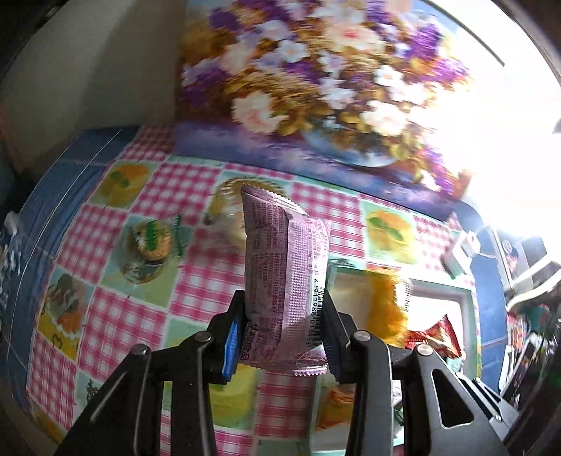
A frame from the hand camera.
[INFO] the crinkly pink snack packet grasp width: 4.2 cm.
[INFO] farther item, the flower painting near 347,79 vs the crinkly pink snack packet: The flower painting.
